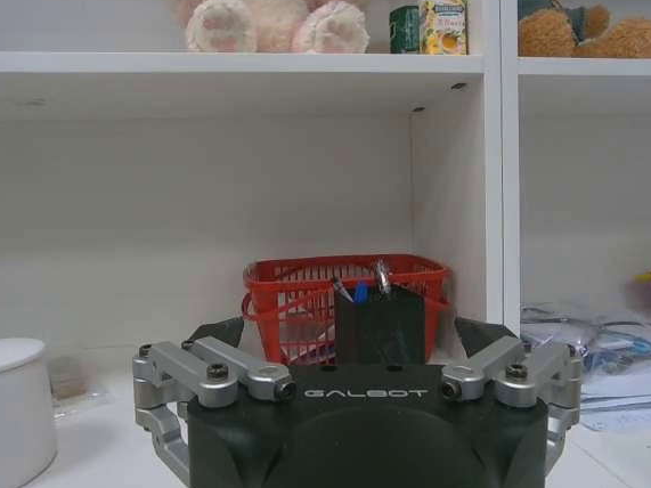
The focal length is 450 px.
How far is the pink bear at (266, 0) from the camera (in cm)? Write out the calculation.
Actual size ~ 24.1 cm
Edges: (165, 0), (368, 0)
Size in pixels = 368 - 165 = 203 px
Distance = focal length * actual size / size in pixels = 450 * 24.1 / 203 = 53.4 cm
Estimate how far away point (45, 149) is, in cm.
61.8
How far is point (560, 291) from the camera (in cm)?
74.0
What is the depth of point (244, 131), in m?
0.65
